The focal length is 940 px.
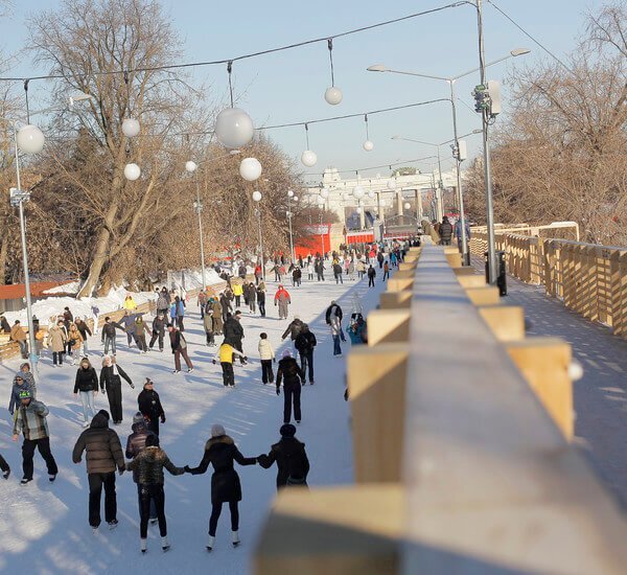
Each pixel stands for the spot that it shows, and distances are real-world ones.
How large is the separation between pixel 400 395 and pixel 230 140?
12.4 meters

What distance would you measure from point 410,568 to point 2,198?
47039mm

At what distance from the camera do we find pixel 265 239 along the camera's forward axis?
72.2 m

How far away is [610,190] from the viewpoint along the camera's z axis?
1587 inches

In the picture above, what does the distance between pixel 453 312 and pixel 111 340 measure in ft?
82.6

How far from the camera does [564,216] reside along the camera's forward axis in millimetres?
44938

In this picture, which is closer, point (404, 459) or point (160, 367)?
point (404, 459)

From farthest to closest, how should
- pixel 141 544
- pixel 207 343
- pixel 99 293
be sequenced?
pixel 99 293
pixel 207 343
pixel 141 544

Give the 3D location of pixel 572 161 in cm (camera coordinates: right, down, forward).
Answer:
(1120, -545, 4066)

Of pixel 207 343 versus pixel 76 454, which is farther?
pixel 207 343

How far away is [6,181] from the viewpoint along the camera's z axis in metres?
44.2

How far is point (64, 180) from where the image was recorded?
4659cm

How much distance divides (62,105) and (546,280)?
24.4 m

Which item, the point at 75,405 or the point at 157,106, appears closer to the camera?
the point at 75,405

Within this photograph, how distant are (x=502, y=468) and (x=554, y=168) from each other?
139ft

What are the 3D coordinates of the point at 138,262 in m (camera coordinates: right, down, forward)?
(-9.04, -1.27, 48.47)

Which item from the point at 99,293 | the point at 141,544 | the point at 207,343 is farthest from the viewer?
the point at 99,293

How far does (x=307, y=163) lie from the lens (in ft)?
98.5

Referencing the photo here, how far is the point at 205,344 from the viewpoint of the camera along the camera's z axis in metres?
29.3

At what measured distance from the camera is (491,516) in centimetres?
108

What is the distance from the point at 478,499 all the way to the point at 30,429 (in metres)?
12.6

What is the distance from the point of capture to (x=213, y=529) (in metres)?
9.48

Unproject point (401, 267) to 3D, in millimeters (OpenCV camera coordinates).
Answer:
(837, -193, 8898)
